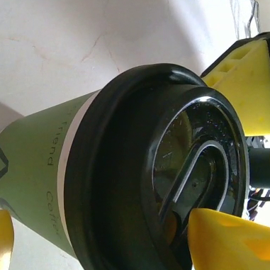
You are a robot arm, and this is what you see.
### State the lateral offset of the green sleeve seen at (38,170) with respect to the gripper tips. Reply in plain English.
Should be 2.3 cm to the left.

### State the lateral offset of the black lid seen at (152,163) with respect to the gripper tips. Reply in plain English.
Should be 1.4 cm to the right.

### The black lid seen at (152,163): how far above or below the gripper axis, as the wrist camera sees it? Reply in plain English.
The black lid seen at (152,163) is 2.8 cm up.

